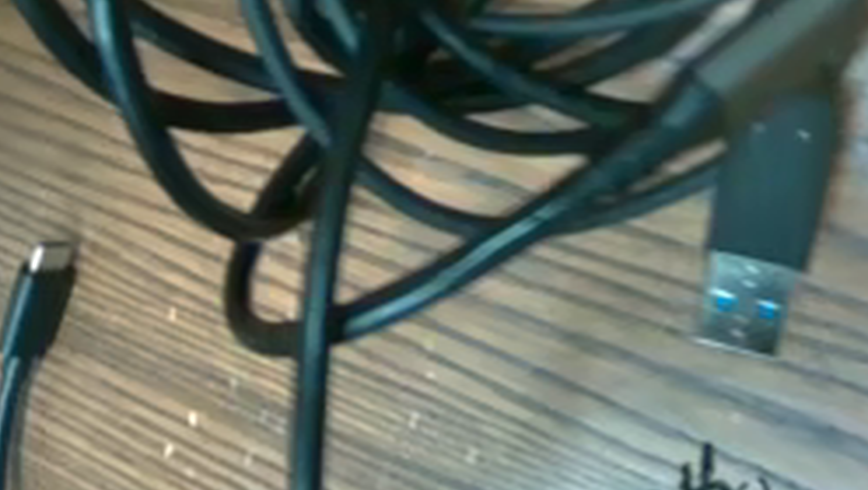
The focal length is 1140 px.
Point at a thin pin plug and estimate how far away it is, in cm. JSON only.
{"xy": [50, 267], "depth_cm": 25.2}
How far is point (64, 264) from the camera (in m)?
0.255
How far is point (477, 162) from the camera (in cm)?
20.2
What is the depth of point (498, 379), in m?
0.204
